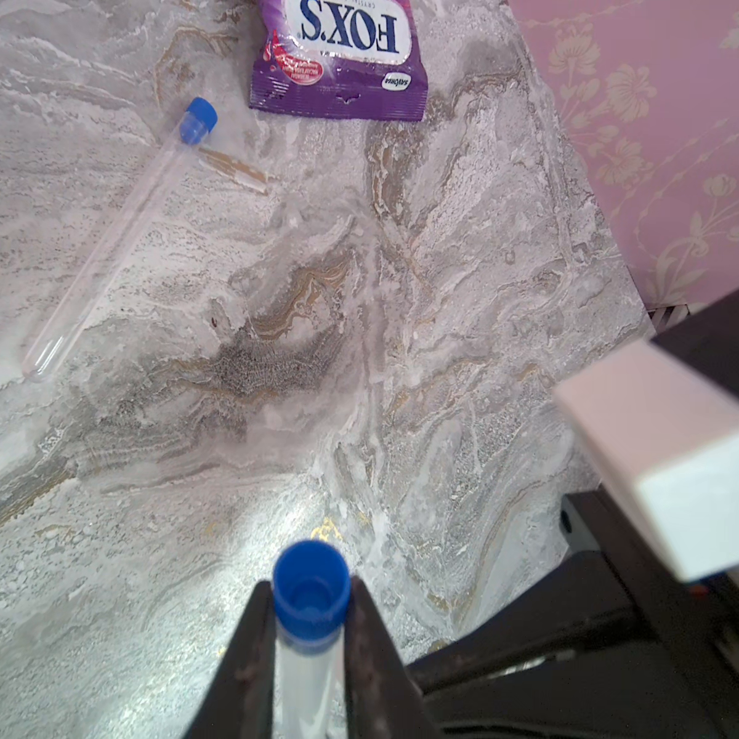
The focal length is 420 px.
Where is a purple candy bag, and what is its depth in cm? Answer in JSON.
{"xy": [337, 65], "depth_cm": 25.3}
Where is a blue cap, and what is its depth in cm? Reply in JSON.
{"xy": [198, 124], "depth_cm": 22.4}
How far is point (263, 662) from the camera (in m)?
0.072
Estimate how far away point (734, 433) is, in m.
0.064
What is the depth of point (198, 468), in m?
0.228
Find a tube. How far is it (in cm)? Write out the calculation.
Pixel: (50, 350)
Endpoints: (30, 379), (208, 103)
Span in the image = √((208 - 30)² + (379 - 103)²) = 328 px
True span ≈ 16.1 cm
Distance = focal length · true span / span in the image = 420 · 16.1 / 328 = 20.6 cm
